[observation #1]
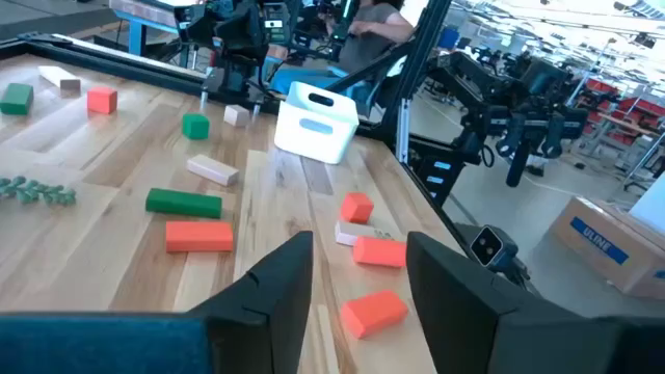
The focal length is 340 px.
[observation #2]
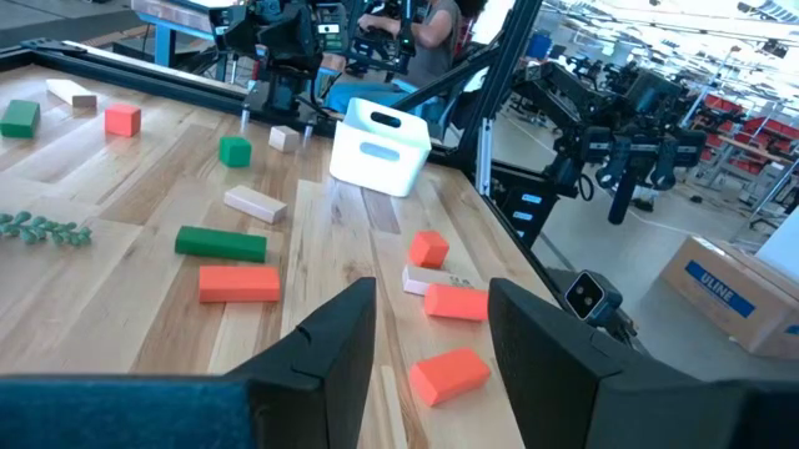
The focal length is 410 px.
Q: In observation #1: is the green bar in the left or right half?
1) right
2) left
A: 2)
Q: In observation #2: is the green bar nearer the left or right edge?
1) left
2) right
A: 1)
